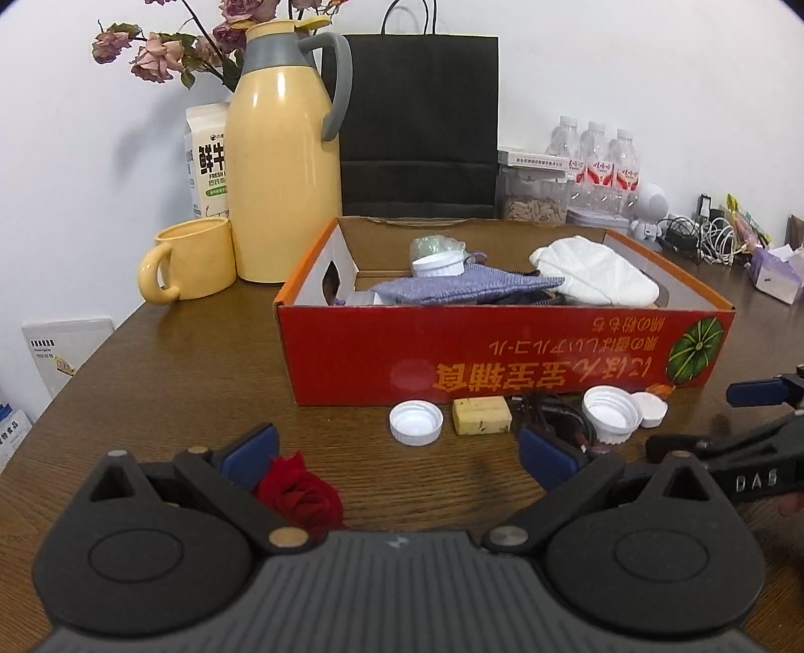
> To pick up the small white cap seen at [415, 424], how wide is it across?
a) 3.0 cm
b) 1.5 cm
a)
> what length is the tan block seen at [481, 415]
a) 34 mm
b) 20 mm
a)
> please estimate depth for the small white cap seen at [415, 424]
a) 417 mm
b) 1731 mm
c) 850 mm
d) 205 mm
d)
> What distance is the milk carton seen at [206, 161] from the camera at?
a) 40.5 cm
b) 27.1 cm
a)
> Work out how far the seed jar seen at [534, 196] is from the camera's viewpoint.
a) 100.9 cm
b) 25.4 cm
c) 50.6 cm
c)
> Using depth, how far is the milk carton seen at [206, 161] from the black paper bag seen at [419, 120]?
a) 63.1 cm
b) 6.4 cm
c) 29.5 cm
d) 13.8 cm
c)
